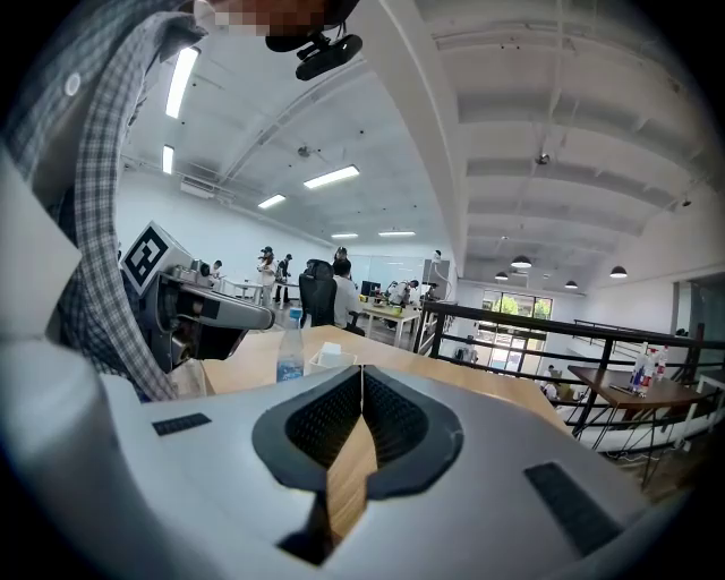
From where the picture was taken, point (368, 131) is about 91.9 inches away.
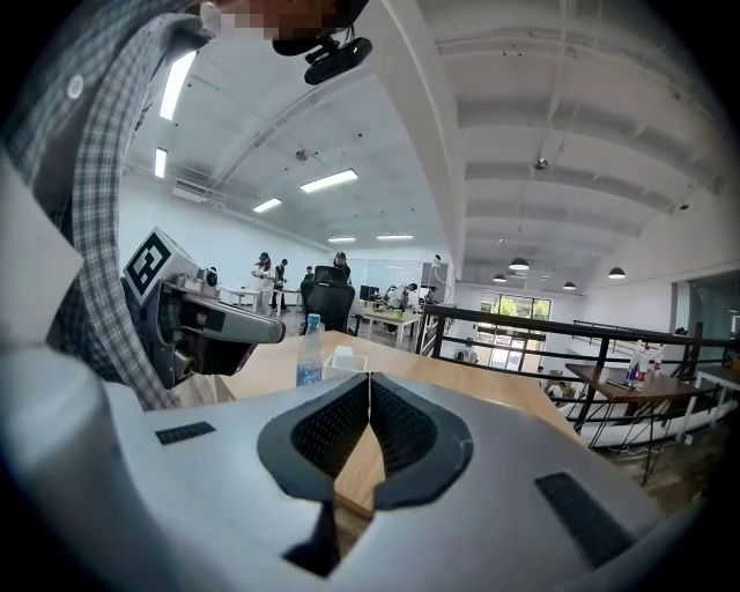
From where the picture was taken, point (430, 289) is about 223.3 inches away.
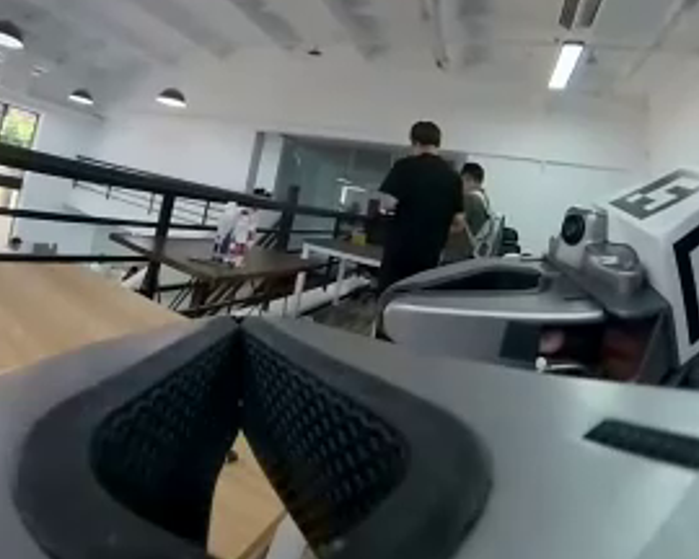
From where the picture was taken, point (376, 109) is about 204.6 inches away.
